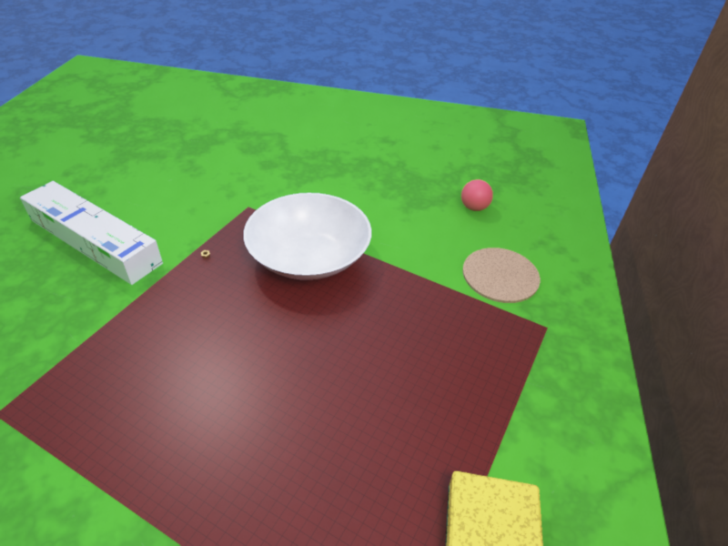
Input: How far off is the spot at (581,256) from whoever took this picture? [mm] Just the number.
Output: 681
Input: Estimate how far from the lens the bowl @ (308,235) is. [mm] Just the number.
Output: 683
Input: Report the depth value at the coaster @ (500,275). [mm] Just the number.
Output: 644
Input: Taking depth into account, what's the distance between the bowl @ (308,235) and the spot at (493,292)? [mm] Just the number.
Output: 242
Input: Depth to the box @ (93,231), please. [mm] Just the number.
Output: 622
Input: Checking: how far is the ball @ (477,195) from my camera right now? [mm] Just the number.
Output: 710
